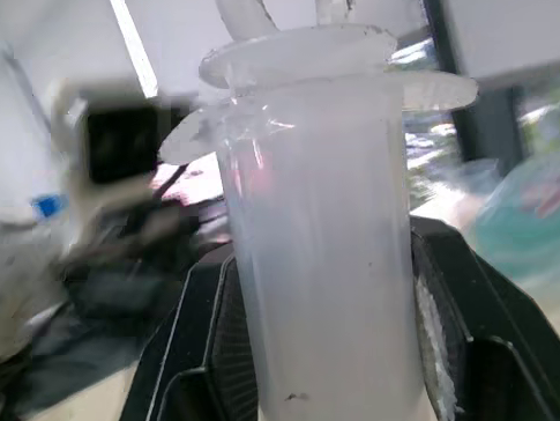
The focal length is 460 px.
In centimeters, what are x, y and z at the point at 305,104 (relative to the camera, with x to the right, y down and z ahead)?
(0.4, -1.7, 7.3)

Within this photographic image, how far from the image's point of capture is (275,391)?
0.273 feet

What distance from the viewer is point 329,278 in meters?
0.077

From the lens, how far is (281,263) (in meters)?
0.078

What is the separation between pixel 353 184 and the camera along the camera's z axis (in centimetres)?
7.5

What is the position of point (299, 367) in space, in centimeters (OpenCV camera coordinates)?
(0.4, 2.8, 8.1)

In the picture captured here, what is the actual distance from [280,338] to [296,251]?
0.017 meters

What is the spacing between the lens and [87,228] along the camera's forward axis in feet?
0.626

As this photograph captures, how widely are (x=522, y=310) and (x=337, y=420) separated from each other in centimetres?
4.0

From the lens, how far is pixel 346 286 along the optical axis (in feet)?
0.252

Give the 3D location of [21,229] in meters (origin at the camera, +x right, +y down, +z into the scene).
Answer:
(-0.138, 0.010, 0.243)

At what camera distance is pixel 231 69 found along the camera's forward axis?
0.264 ft

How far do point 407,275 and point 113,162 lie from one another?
0.499ft

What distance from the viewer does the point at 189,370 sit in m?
0.060

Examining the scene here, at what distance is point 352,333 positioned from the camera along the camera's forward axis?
0.257 feet

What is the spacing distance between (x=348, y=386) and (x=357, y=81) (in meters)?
0.053
